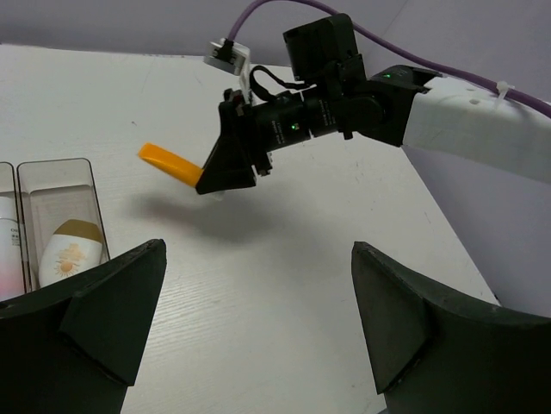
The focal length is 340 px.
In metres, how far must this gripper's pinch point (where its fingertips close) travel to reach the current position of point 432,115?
0.23

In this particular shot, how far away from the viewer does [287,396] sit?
430 millimetres

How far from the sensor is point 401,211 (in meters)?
0.69

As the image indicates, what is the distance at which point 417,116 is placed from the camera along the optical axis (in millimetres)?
302

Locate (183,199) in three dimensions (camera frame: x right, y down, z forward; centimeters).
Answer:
(-13.0, -1.6, 51.8)

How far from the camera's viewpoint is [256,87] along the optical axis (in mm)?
389

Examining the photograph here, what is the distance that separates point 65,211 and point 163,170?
149mm

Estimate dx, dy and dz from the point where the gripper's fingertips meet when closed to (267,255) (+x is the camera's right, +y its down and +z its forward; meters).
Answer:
(0.003, 0.053, 0.373)

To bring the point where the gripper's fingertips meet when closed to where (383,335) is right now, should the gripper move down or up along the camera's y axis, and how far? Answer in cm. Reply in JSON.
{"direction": "down", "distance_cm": 2.3}

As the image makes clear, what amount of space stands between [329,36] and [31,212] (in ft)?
1.35

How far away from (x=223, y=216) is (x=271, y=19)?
1.512ft

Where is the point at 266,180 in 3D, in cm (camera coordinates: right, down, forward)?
(-0.4, -5.2, 59.6)

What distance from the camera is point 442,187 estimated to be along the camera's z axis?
30.64 inches

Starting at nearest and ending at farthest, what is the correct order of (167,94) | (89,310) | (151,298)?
1. (89,310)
2. (151,298)
3. (167,94)

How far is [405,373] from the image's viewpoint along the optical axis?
90mm

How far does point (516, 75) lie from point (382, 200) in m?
0.34

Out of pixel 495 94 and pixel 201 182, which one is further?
pixel 201 182

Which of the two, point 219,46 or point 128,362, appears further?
point 219,46

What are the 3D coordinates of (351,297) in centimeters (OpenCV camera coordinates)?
(13.2, 13.9, 54.0)

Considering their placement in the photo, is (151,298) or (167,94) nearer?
(151,298)

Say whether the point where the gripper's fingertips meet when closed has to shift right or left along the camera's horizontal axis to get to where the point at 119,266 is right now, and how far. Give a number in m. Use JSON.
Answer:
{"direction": "left", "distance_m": 0.043}

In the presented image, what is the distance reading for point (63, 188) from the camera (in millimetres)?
456

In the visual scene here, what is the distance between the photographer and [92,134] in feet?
1.70

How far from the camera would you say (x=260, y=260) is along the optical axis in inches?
20.25

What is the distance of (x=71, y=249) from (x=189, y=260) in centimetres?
14.7

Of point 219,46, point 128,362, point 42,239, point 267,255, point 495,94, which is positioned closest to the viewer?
point 128,362

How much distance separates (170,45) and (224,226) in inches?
16.21
